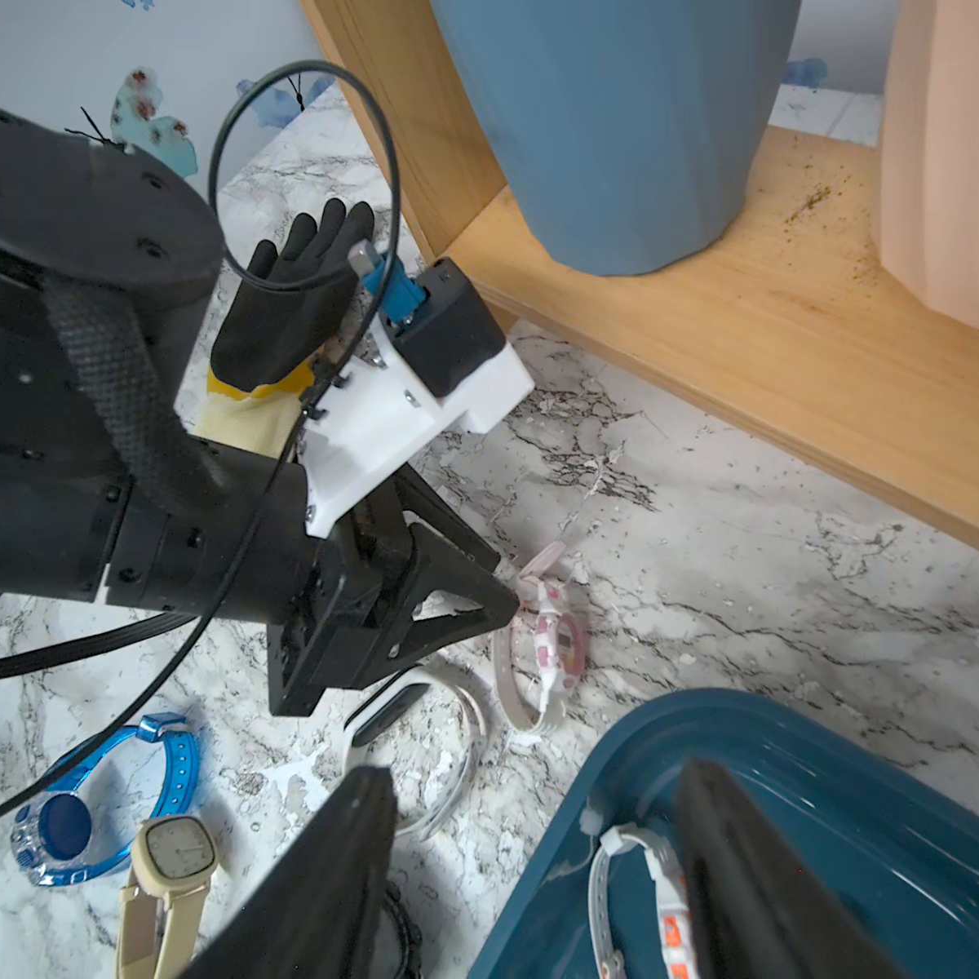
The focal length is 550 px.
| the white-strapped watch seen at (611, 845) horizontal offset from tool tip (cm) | right by 3.4 |
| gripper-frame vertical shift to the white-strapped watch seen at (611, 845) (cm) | down by 11.4 |
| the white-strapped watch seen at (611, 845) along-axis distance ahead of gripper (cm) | 6.4 |
